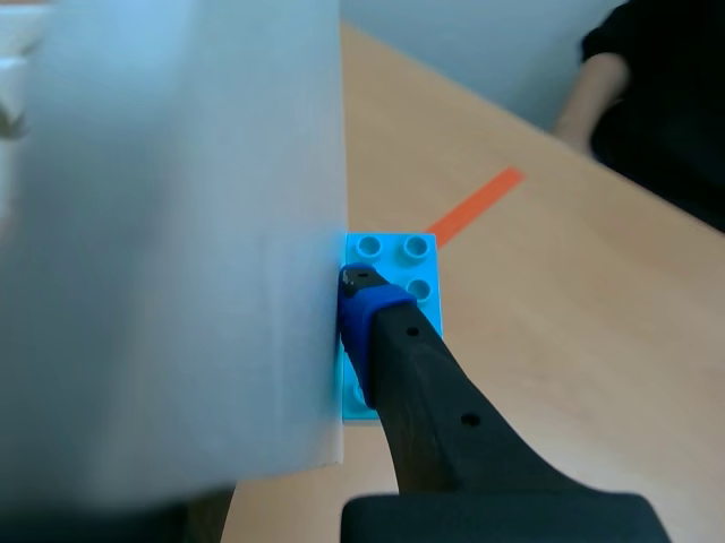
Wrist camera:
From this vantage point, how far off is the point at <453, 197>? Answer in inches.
15.9

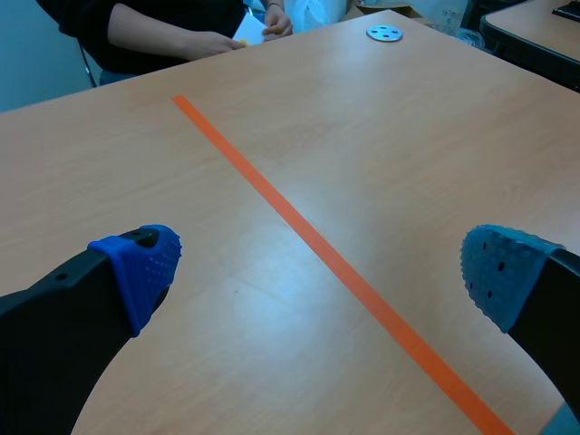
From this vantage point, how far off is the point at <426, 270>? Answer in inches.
14.2

